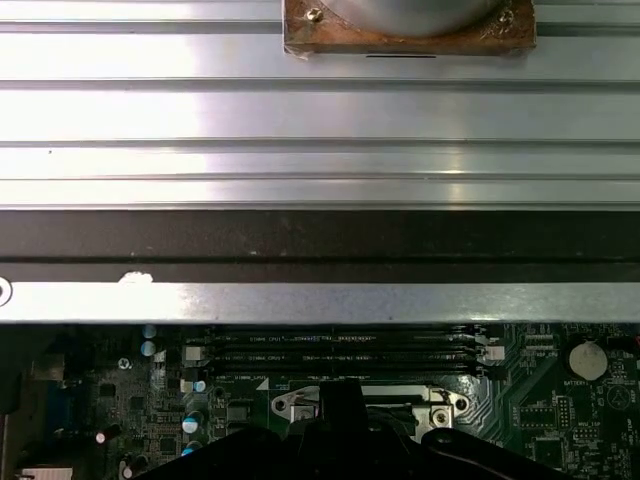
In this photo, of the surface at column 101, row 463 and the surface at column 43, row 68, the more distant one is the surface at column 43, row 68.
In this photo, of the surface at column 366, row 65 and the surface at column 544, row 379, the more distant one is the surface at column 366, row 65.
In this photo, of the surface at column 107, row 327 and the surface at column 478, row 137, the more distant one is the surface at column 478, row 137.
